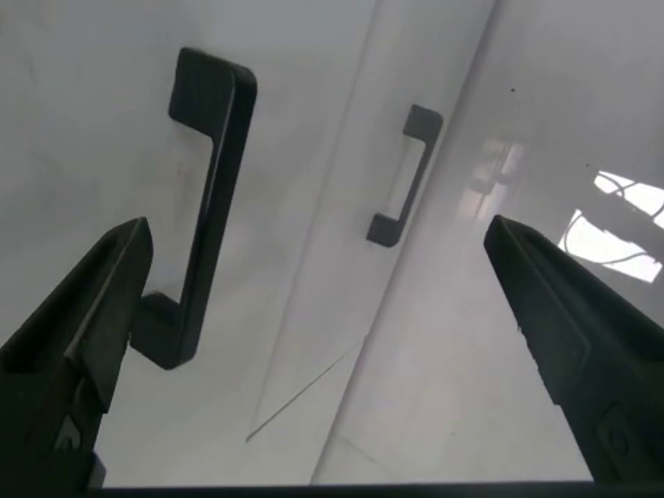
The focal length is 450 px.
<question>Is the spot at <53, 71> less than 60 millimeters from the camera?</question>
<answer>no</answer>
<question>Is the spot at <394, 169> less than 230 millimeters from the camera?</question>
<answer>no</answer>
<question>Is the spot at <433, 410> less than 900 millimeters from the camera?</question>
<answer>yes</answer>
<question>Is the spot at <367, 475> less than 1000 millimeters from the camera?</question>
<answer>yes</answer>
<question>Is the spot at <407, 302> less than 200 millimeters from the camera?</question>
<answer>no</answer>
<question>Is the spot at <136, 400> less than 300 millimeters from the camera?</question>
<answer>yes</answer>
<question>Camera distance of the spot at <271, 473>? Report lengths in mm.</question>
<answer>386 millimeters</answer>
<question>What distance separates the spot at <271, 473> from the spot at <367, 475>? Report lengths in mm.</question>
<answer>275 millimeters</answer>
